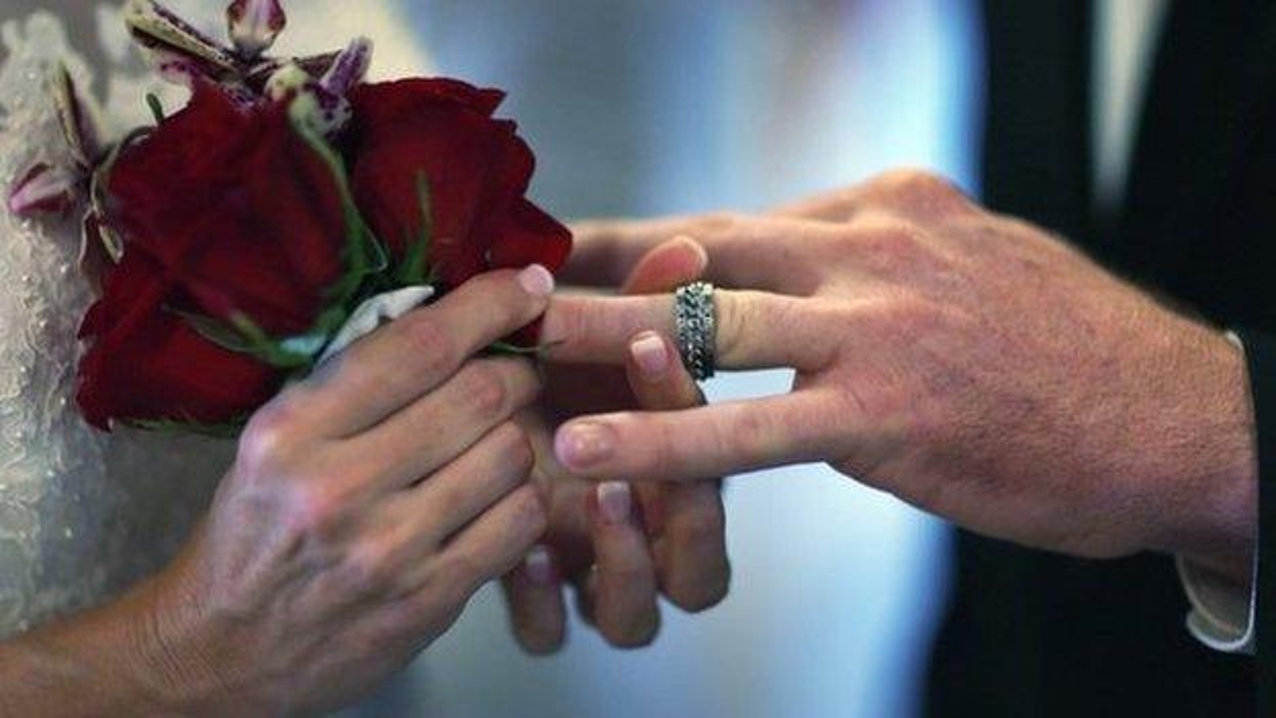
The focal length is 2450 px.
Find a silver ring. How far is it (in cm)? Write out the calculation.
Pixel: (696, 328)
Opposite edges: (694, 283), (700, 379)
Size in the image = sqrt((700 - 694)**2 + (379 - 283)**2) = 96 px
True size ~ 2.1 cm
Depth = focal length * true size / size in the image = 2450 * 2.1 / 96 = 53.6 cm
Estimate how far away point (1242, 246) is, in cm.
65.3
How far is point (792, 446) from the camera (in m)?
0.534
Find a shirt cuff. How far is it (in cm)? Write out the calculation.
Pixel: (1221, 598)
Opposite edges: (1221, 651), (1229, 332)
Size in the image = sqrt((1229 - 1221)**2 + (651 - 332)**2) = 319 px
True size ~ 7.7 cm
Depth = focal length * true size / size in the image = 2450 * 7.7 / 319 = 59.1 cm
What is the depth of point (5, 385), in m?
0.514
